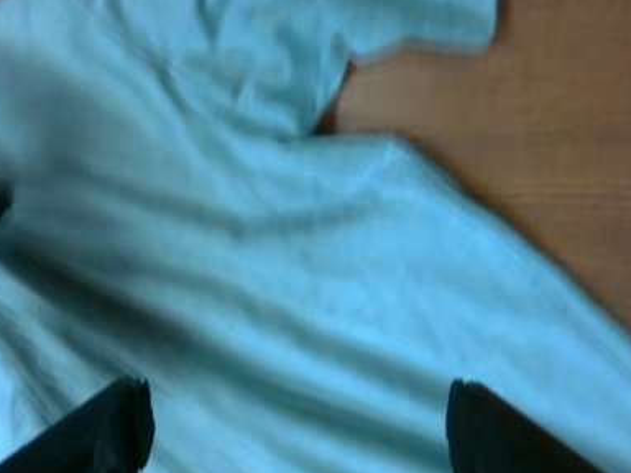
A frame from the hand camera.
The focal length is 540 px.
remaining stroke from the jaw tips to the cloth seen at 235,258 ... 16 cm
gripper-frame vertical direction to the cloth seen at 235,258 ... down
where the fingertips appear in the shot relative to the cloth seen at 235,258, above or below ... below
